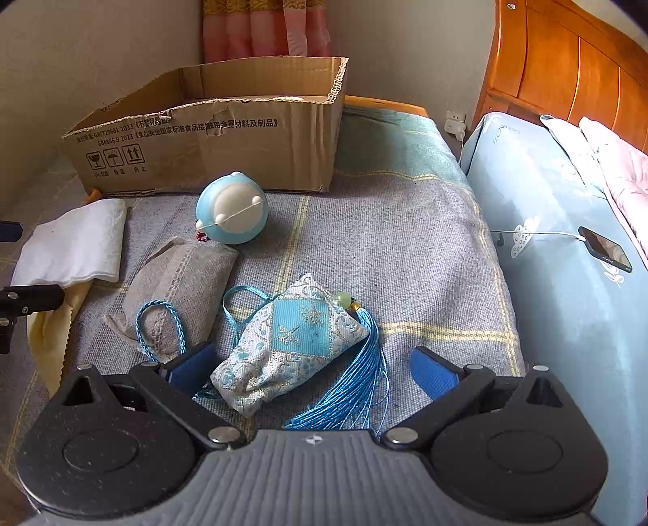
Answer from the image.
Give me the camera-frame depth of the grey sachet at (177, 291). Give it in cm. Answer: 15.4 centimeters.
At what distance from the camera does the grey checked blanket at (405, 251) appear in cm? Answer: 19.6 centimeters.
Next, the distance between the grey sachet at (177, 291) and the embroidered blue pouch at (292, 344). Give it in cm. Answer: 7.1 centimeters.
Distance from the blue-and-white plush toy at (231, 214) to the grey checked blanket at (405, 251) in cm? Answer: 11.4 centimeters.
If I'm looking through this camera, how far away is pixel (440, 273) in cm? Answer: 18.0 centimeters.
